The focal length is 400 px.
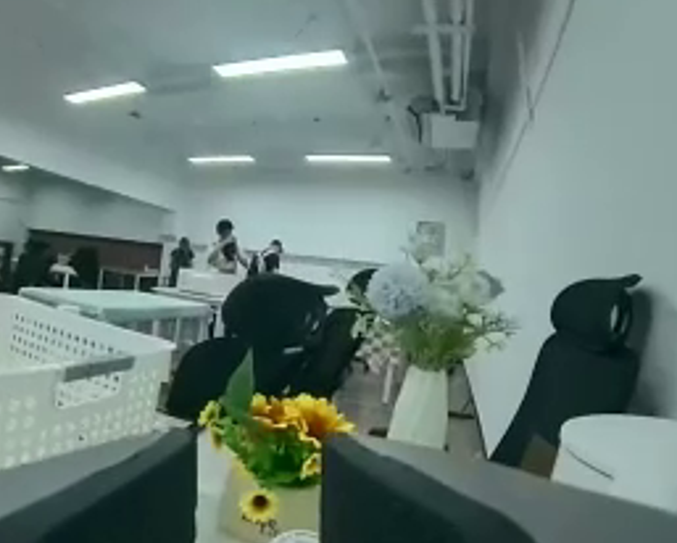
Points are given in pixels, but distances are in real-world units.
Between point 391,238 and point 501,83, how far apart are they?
2.95m

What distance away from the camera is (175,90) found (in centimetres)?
480.4

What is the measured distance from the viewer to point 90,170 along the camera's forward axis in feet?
17.18

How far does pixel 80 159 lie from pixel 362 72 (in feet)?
14.17

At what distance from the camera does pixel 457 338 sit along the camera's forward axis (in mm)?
475

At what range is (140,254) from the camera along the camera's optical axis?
18.979ft

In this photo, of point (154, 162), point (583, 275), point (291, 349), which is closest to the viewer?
point (291, 349)

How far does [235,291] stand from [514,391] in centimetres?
198.8

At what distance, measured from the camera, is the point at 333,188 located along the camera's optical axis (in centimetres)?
604.4

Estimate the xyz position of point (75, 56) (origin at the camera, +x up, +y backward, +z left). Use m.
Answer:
(2.857, -4.080, 3.408)

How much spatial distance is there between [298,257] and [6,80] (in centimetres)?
492.9

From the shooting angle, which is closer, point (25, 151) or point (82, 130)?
point (25, 151)

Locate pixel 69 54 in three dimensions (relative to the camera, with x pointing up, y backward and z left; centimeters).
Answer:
(285.0, -398.3, 342.5)

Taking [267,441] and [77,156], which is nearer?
[267,441]

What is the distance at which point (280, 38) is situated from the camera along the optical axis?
12.804ft

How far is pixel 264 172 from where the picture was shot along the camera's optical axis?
598.6 centimetres

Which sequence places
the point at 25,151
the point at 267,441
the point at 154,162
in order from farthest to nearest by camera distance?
the point at 154,162 → the point at 25,151 → the point at 267,441

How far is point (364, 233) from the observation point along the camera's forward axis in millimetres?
6045

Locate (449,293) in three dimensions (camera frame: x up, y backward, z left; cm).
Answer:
(-2.5, -44.0, -12.1)

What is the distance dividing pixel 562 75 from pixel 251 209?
5006mm

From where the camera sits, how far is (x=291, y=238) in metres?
5.97

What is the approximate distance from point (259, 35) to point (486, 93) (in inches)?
101.60

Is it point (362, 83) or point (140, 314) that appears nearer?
point (140, 314)
